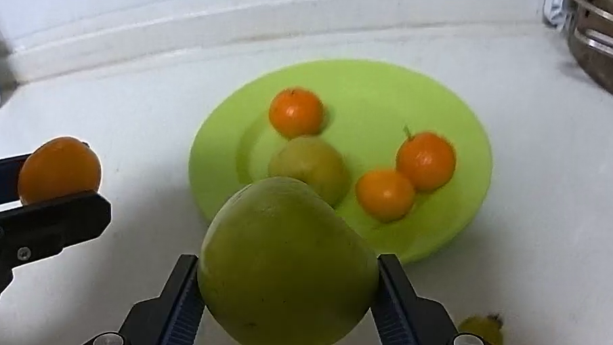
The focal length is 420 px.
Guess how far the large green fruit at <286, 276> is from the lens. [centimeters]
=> Depth: 9.4 centimeters.
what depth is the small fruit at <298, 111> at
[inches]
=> Its depth is about 12.3 inches.
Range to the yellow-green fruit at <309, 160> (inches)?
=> Around 9.8 inches.
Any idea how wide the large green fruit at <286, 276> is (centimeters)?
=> roughly 4.6 centimeters
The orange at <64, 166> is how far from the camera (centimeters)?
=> 13.4 centimeters from the camera.
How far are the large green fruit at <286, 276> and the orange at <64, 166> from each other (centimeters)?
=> Around 9.2 centimeters.
